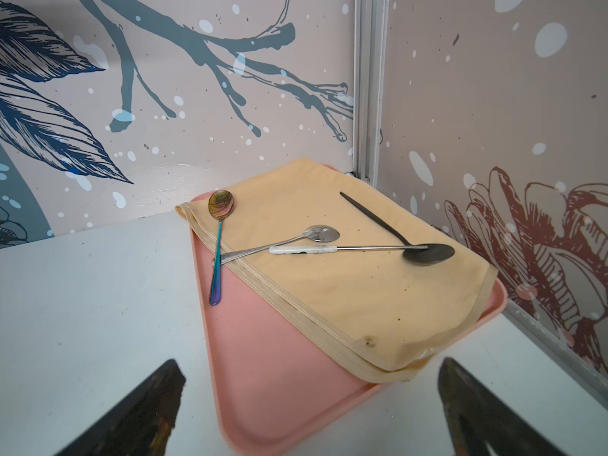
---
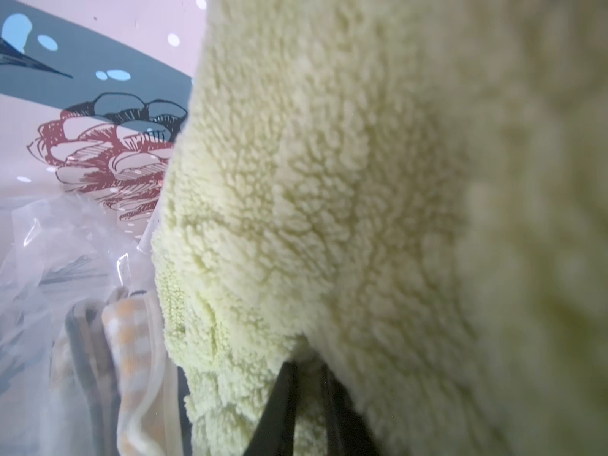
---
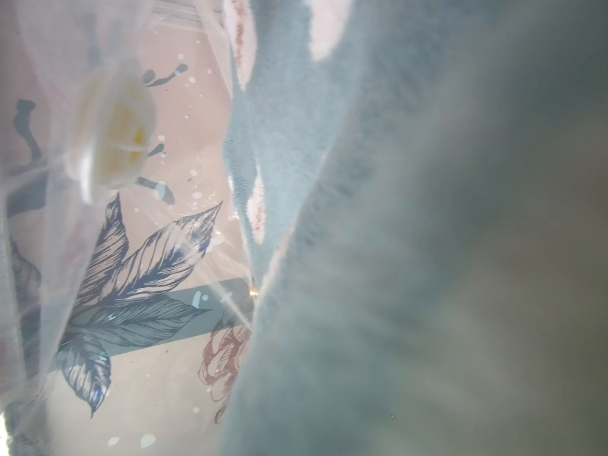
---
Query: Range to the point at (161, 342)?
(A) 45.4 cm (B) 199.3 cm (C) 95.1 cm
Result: (A) 45.4 cm
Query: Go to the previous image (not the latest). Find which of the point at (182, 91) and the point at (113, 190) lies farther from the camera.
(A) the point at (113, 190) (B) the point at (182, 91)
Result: (A) the point at (113, 190)
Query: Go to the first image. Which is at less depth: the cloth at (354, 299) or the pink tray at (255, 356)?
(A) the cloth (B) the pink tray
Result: (B) the pink tray
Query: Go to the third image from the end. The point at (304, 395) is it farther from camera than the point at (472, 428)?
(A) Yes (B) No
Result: (A) Yes
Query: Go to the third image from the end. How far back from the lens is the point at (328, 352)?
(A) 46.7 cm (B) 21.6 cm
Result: (B) 21.6 cm
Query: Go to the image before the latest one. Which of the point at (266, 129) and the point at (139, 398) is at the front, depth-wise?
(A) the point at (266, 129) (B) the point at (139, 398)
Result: (A) the point at (266, 129)
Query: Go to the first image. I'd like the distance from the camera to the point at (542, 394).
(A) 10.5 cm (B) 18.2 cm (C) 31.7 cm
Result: (B) 18.2 cm
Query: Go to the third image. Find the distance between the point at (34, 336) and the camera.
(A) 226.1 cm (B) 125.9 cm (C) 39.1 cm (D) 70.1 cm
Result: (C) 39.1 cm
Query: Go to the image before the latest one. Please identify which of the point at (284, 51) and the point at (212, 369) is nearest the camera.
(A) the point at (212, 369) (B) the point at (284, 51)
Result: (B) the point at (284, 51)
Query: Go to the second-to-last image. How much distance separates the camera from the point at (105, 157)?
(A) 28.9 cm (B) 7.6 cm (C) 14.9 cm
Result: (A) 28.9 cm
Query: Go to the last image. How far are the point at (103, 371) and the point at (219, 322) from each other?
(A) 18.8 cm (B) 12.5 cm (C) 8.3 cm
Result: (A) 18.8 cm
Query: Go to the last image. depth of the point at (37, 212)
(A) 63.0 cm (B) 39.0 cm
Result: (B) 39.0 cm
